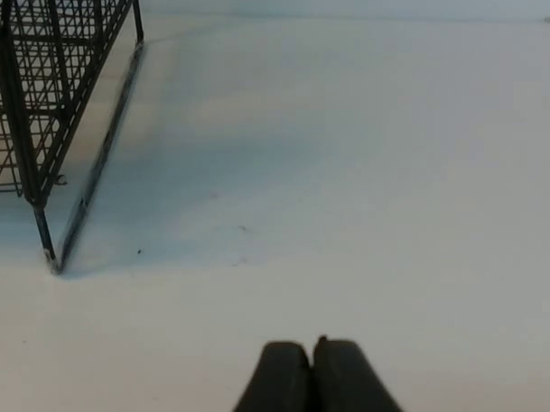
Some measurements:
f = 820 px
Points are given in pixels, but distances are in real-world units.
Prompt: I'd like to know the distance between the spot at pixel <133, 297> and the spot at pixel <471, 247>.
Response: 15.0 centimeters.

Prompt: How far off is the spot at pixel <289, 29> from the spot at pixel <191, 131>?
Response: 14.2 centimeters.

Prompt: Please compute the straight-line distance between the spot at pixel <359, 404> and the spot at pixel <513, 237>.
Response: 29.5 centimeters.

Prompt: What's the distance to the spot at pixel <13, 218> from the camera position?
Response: 38.2 centimeters.

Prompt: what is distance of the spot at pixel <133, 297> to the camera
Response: 34.0 centimeters.

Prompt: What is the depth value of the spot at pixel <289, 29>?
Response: 55.0 centimeters.

